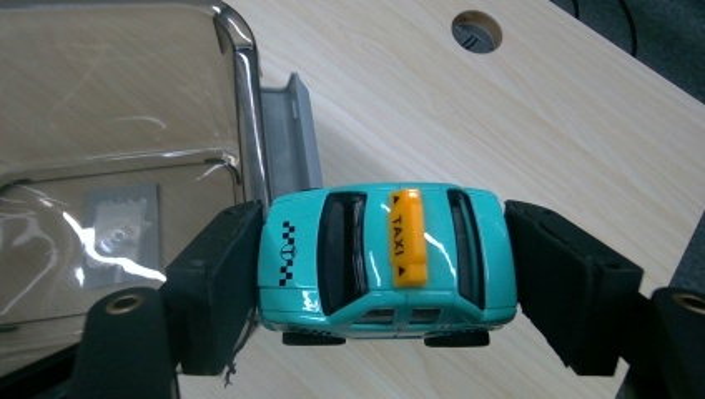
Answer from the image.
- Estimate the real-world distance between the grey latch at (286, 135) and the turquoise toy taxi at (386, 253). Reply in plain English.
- A string stretched from the grey latch at (286, 135) to the turquoise toy taxi at (386, 253) would measure 126 mm.
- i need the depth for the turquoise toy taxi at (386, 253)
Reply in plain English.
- The turquoise toy taxi at (386, 253) has a depth from the camera of 70 mm.
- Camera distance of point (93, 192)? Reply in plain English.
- Point (93, 192) appears at a camera distance of 263 mm.
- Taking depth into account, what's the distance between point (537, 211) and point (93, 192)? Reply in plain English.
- distance from point (537, 211) to point (93, 192) is roughly 294 mm
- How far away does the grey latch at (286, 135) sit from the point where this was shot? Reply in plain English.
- The image puts the grey latch at (286, 135) at a depth of 182 mm.
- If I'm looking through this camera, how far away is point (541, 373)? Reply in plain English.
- Point (541, 373) has a depth from the camera of 258 mm.
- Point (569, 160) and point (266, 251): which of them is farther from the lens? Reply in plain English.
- Of the two, point (569, 160) and point (266, 251), the farther is point (569, 160).
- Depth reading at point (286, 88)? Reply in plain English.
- The range from the camera to point (286, 88) is 187 mm.
